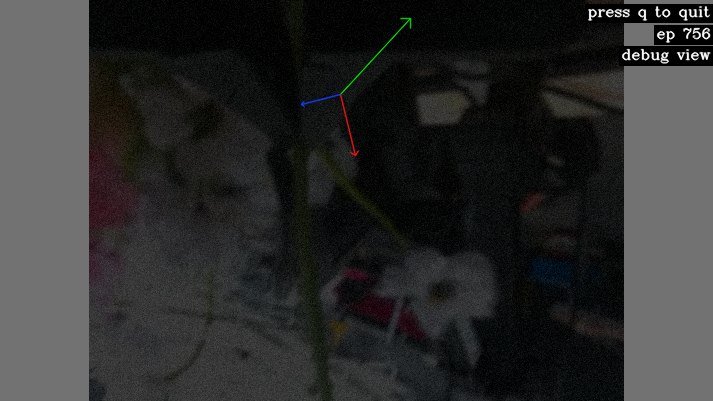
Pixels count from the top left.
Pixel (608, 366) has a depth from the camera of 3.0 m.
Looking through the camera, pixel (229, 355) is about 4.6 m away.
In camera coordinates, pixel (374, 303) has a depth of 4.7 m.
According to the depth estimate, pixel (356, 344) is 5.1 m from the camera.
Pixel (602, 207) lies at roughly 2.8 m from the camera.
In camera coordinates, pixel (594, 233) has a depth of 2.3 m.
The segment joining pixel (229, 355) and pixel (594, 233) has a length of 4.3 m.
